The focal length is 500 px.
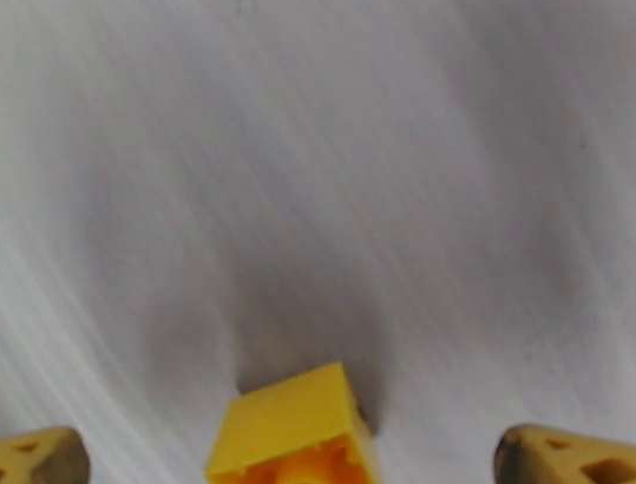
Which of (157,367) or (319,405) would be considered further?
(157,367)

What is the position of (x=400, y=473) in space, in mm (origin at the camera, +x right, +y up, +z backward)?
(26, -71, -137)

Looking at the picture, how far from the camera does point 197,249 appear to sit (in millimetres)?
129

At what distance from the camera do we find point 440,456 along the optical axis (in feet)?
0.449

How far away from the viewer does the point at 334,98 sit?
4.93 inches

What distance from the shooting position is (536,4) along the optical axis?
0.405 ft

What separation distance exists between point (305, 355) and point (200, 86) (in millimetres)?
78

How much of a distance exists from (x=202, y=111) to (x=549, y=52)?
102 mm

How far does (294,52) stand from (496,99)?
0.187ft

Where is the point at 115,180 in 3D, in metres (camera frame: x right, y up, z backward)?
(-0.055, 0.017, -0.126)

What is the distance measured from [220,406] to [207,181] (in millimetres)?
63

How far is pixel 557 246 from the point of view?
0.131 metres

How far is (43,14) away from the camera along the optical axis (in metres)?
0.120

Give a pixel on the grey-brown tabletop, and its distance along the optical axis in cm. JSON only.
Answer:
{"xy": [259, 117], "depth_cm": 12.5}

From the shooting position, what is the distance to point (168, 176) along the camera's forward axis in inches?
4.97

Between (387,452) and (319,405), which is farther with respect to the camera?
(387,452)

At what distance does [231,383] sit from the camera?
0.435 ft
